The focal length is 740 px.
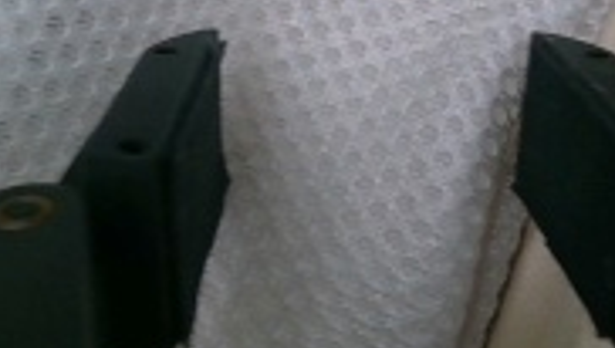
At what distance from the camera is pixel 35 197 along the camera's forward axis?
0.07 meters

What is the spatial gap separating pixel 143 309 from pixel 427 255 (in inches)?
1.88

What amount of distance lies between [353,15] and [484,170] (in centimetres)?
3.2

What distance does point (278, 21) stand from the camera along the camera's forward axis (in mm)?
115

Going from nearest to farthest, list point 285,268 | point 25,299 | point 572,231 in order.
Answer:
point 25,299
point 572,231
point 285,268

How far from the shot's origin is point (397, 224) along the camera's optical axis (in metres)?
0.11

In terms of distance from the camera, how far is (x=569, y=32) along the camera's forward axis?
0.11 m

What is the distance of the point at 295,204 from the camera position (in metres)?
0.10

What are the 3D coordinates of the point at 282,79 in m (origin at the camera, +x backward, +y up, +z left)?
(-0.110, 0.014, 0.004)

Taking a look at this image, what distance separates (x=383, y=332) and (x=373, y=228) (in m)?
0.01

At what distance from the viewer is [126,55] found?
4.26 inches

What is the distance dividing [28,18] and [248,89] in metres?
0.04

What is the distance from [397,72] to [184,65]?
0.04 m

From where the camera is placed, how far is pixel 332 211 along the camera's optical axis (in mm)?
104

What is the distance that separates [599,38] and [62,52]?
0.08 metres

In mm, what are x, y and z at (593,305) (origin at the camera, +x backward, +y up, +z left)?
(-76, -13, -29)

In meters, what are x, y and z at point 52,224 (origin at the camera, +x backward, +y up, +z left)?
(-0.068, -0.004, 0.023)

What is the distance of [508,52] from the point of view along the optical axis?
0.10 m

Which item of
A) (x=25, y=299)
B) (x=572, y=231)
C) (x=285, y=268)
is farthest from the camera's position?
(x=285, y=268)

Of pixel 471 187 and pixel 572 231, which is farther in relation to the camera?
pixel 471 187

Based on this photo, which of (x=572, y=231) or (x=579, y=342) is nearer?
(x=572, y=231)

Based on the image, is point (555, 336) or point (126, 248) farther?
point (555, 336)

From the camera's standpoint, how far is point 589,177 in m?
0.08
